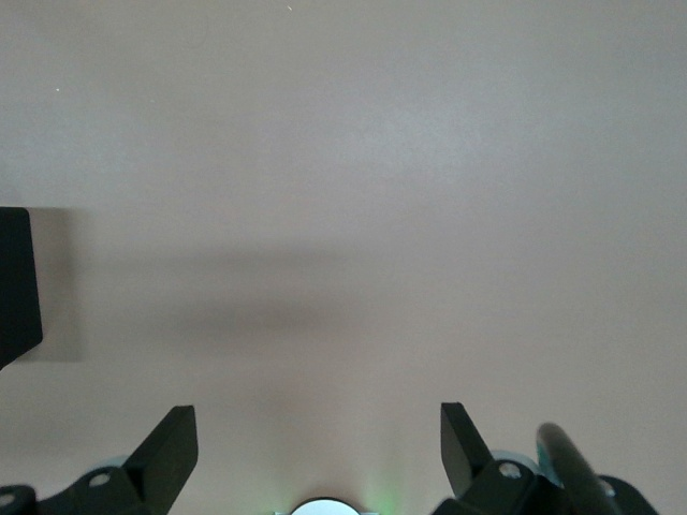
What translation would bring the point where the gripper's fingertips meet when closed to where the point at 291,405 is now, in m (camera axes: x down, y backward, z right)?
(0.184, -0.528, -0.081)

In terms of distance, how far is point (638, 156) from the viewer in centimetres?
60.9

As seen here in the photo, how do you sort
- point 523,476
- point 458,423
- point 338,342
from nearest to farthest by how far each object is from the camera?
point 523,476 < point 458,423 < point 338,342

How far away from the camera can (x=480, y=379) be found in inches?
26.61

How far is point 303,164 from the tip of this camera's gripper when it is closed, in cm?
50.3

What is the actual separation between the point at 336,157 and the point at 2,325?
0.530m

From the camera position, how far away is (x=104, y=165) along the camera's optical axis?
62.9cm

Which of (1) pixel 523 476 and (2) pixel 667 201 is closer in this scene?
(1) pixel 523 476

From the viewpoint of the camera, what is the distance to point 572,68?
58.9 centimetres

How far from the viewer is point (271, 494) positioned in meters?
0.723

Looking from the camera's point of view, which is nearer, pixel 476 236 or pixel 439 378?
pixel 476 236

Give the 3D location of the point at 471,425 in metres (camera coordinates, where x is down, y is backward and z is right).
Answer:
(0.053, -0.131, 0.040)

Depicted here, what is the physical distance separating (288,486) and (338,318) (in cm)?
32.1

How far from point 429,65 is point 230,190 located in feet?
1.133

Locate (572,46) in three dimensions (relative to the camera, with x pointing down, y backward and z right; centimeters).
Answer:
(-30.2, -58.4, 32.2)

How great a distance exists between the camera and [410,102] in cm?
60.3

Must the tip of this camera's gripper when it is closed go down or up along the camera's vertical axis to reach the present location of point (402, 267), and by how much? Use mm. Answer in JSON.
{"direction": "up", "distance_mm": 47}

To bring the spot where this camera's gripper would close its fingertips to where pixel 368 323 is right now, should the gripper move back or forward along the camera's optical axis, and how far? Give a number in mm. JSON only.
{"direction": "forward", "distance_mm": 500}

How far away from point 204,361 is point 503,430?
512 mm

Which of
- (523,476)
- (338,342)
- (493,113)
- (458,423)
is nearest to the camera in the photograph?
(523,476)

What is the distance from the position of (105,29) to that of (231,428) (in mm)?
647

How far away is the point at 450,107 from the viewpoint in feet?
1.979

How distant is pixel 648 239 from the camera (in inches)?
24.80

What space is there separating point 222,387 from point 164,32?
552 millimetres

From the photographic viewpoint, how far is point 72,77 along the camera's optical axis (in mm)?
607

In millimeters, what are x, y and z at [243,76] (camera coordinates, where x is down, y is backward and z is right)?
(-266, -601, -150)
